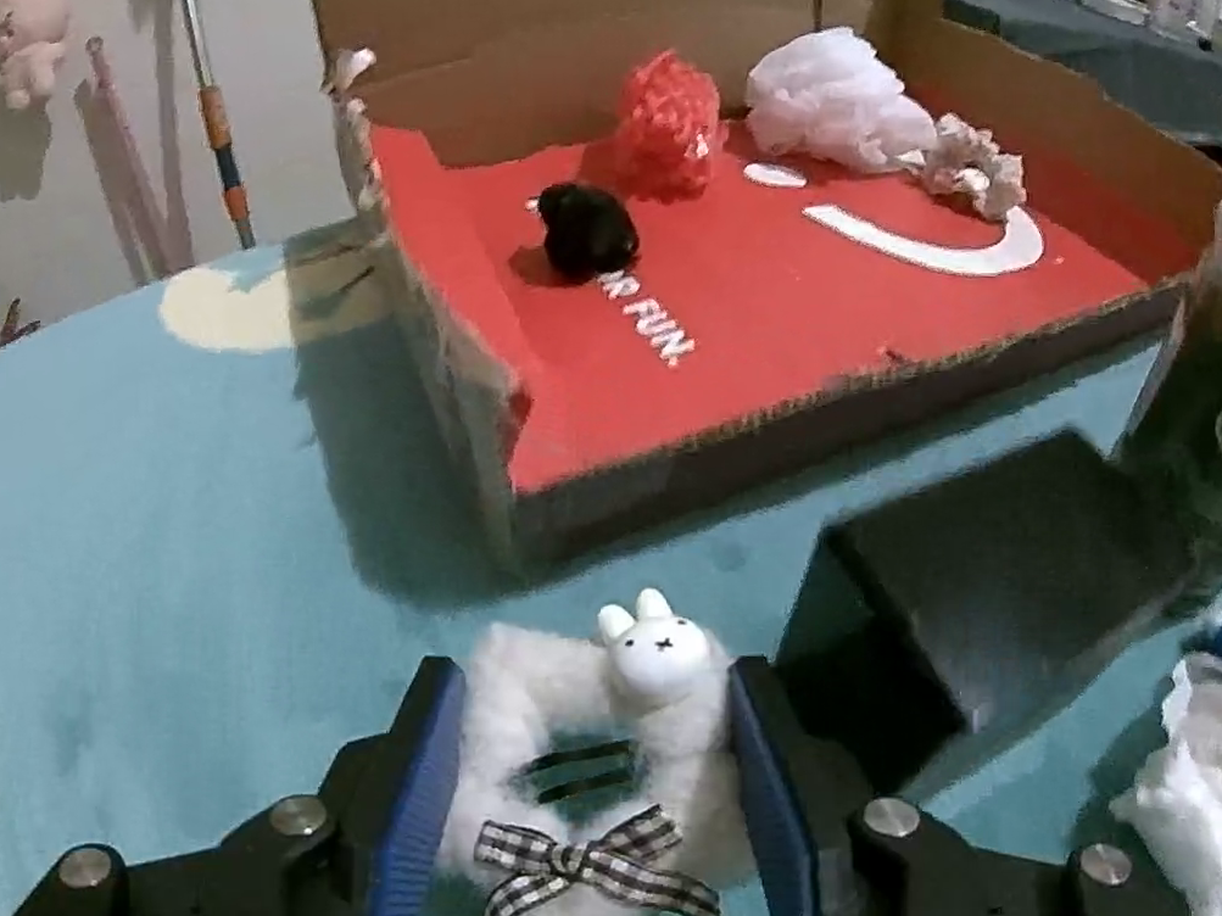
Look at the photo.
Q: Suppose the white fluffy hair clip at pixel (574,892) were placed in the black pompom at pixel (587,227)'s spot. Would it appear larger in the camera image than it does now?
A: no
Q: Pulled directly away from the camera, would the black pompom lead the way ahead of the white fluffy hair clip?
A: yes
